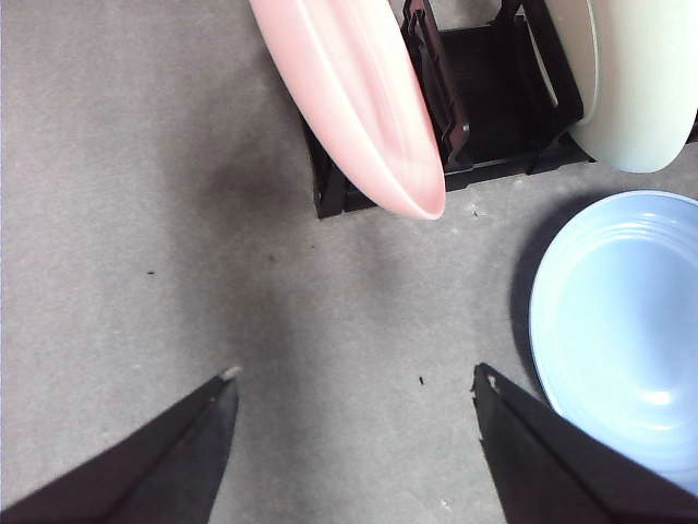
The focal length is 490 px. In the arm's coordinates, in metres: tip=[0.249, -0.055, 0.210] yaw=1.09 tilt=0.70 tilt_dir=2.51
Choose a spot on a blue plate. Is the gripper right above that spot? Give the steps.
Blue plate: pixel (622, 317)
Where the gripper would land: (319, 413)
Offset right in the image ≈ 0.209 m
Offset up in the image ≈ 0.065 m
Image right, in the arm's axes = (cos(yaw), sin(yaw)) = (cos(1.09), sin(1.09)) = (0.462, 0.887)
Image up, in the arm's axes = (-sin(yaw), cos(yaw)) = (-0.887, 0.462)
Move = offset right * image right + offset up * image up = 0.209 * (0.462, 0.887) + 0.065 * (-0.887, 0.462) = (0.039, 0.215) m
New position = tip + move = (0.249, -0.055) + (0.039, 0.215) = (0.288, 0.160) m
Length of the move = sqrt(0.039^2 + 0.215^2) = 0.219 m
Lined up (within 0.02 m)? 0.219 >= 0.02, so no
